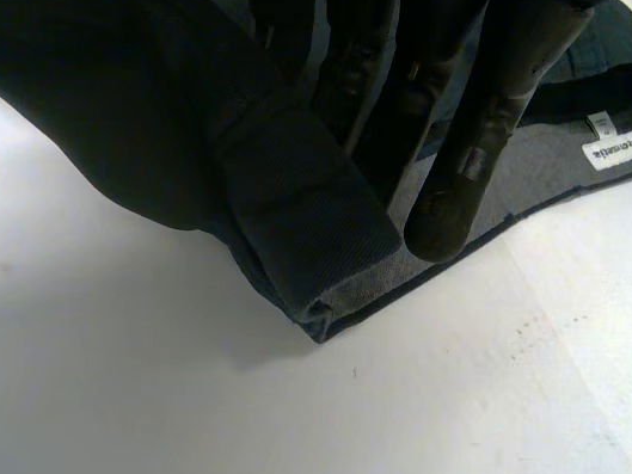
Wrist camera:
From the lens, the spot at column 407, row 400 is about 0.153 m away.
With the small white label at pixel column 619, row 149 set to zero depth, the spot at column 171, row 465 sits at -0.166 m.
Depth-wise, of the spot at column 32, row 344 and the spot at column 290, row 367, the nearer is the spot at column 32, row 344.
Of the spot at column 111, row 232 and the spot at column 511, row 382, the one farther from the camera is the spot at column 511, row 382.
